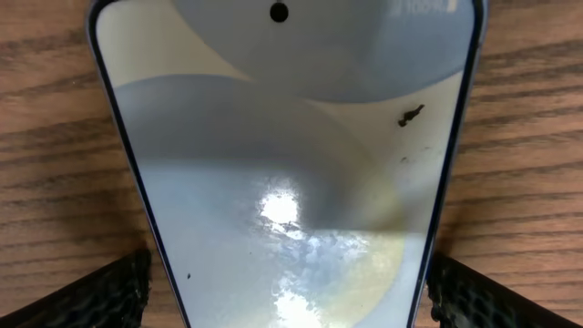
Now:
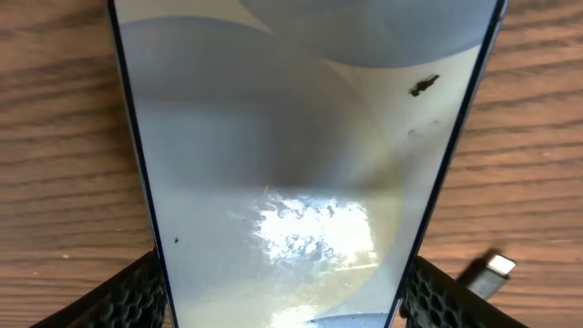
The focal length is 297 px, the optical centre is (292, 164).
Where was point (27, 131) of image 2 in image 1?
[14, 194]
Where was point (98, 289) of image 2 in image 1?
on the gripper
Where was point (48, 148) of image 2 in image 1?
[36, 210]
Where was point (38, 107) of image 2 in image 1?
[26, 169]
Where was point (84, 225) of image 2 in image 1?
hidden
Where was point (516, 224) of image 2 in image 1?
[553, 294]
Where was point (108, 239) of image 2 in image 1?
hidden
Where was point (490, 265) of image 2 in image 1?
out of view
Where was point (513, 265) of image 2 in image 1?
out of view
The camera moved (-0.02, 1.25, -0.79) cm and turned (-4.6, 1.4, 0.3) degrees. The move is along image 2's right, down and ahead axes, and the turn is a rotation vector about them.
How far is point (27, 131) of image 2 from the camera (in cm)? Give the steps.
In image 1: (14, 194)
Lens distortion: small
With the camera's turn undone = (14, 194) rotated by (4.6, -1.4, -0.3) degrees = (2, 172)
Parallax in y = 172 - 131 = 41 px
Pixels from centre = 172 - 164 = 8 px
Depth = (focal length × move down - pixels from centre × move ahead) / parallax = (297 × 1.25 - 8 × (-0.79)) / 41 = (371.25 - (-6.32)) / 41 = 377.57 / 41 = 9.2 cm
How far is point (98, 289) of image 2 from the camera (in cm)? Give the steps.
In image 1: it moves with the camera, so can't triangulate
Depth by eye ≈ 7.0 cm
